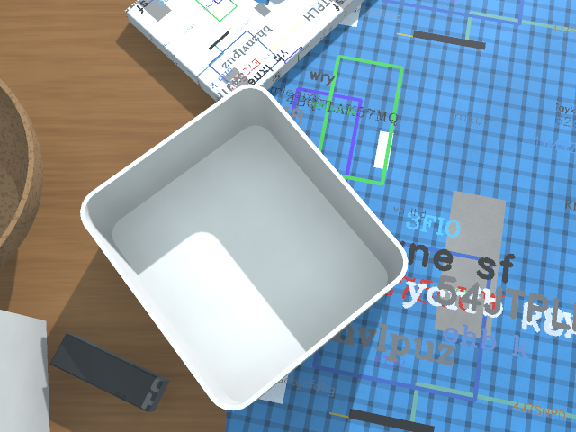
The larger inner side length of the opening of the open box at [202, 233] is 134 millimeters.
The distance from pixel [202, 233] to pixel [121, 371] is 92 millimeters.
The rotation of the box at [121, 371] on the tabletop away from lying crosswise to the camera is 24°.
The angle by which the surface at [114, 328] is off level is 0°.
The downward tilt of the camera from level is 75°.
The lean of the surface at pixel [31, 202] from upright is 8°.
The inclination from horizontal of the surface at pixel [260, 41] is 0°.
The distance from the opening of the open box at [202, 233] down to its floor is 52 millimeters.
